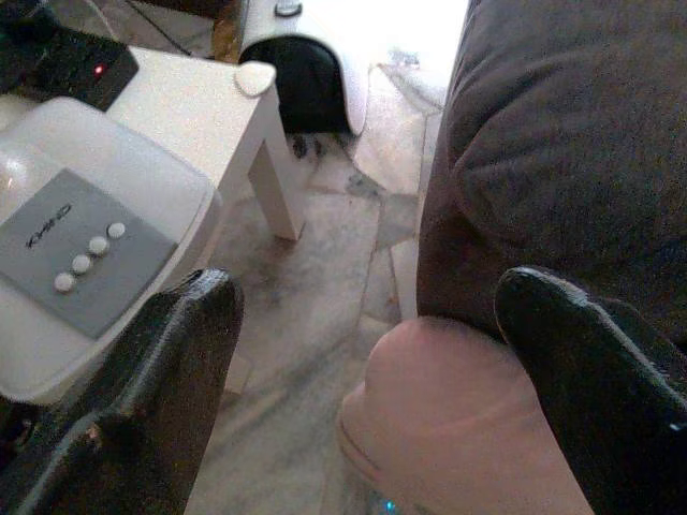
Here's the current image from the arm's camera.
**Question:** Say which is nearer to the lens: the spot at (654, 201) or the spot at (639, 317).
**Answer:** the spot at (639, 317)

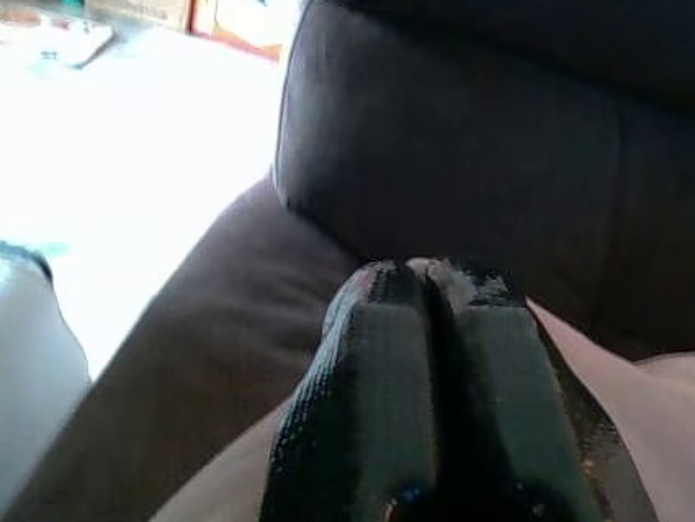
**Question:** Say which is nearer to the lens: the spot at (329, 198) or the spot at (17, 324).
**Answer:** the spot at (329, 198)

